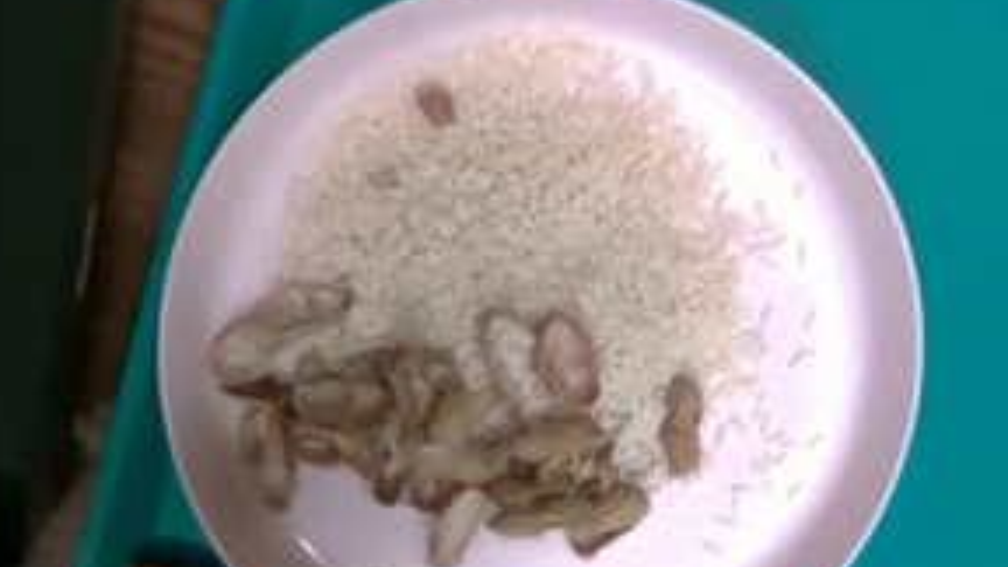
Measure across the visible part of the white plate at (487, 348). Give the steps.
True span ≈ 18.7 cm
Edge pixels: (162, 348), (918, 348)
Apparent span = 918 - 162 = 756 px
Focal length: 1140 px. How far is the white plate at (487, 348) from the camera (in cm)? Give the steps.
Depth = focal length × true span / apparent span = 1140 × 18.7 / 756 = 28.2 cm
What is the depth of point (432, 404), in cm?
28.0
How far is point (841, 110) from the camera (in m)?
0.293
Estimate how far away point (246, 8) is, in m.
0.266
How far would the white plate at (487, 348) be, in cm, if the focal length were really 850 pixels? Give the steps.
Depth = focal length × true span / apparent span = 850 × 18.7 / 756 = 21.0 cm
